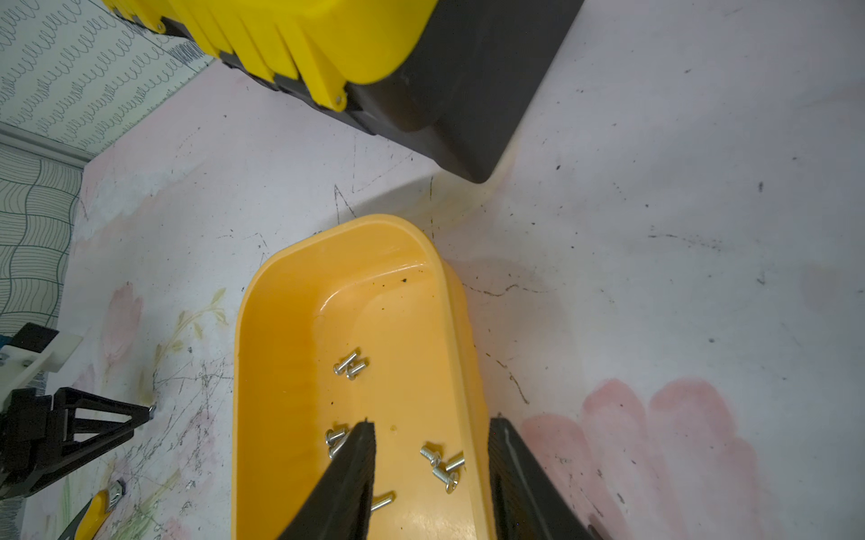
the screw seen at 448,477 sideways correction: Right 1.2 cm
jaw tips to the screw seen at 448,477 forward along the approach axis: 5.2 cm
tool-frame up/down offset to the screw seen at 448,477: Down 10.8 cm
